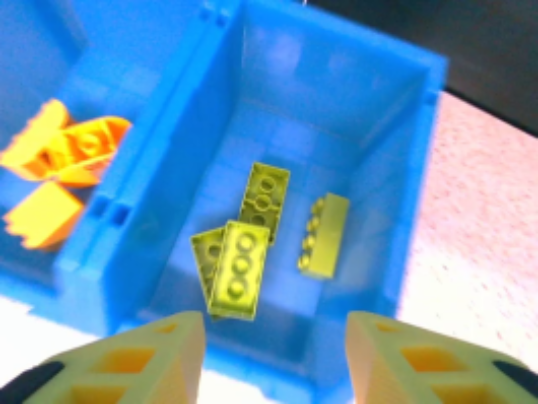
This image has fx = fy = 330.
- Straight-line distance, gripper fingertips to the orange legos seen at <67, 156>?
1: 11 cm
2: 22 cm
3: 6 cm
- 2
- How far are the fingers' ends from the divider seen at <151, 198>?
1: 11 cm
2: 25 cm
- 1
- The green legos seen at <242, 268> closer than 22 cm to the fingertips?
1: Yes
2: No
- 1
